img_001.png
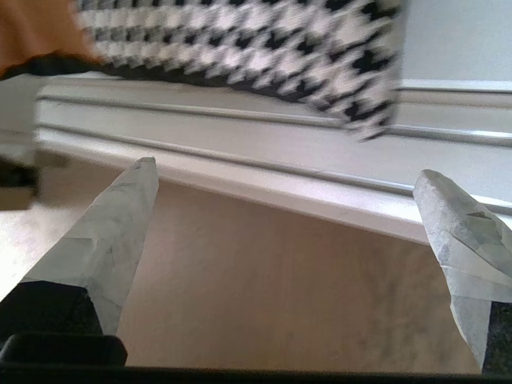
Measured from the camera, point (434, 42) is 23.3cm away.
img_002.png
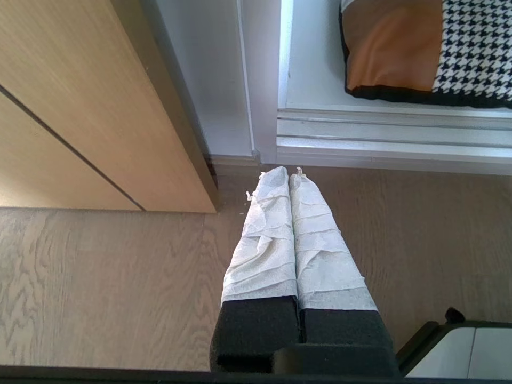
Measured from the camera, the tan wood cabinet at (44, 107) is 37.4cm away.
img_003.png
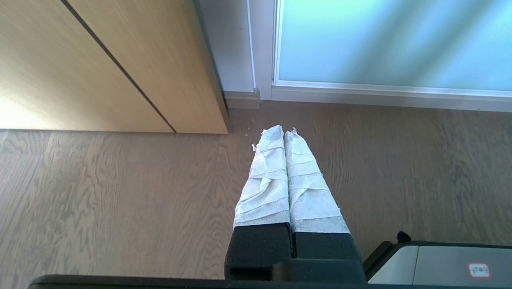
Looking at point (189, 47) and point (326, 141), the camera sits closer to point (189, 47).
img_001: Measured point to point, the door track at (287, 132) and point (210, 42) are 11.8cm apart.
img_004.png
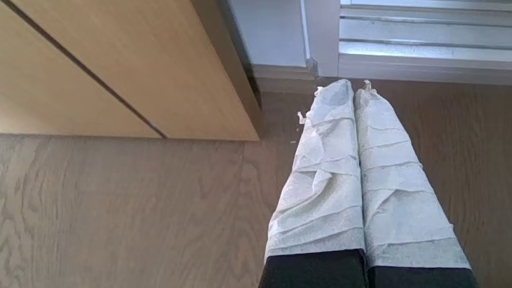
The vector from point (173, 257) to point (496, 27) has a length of 63.0cm.
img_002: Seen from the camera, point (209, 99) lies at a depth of 54.2cm.
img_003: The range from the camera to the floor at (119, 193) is 72.5cm.
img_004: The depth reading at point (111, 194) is 76.8cm.
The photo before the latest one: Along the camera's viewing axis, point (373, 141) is 78.0cm out.
